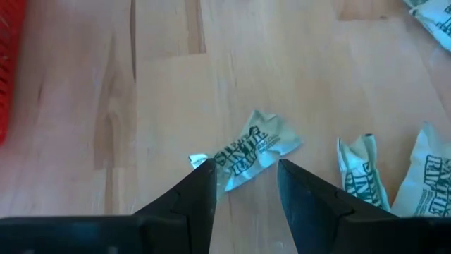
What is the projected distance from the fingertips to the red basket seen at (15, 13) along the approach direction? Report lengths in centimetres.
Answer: approx. 5.7 centimetres
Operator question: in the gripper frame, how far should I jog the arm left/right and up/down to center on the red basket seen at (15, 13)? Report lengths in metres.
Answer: left 0.140 metres / up 0.074 metres
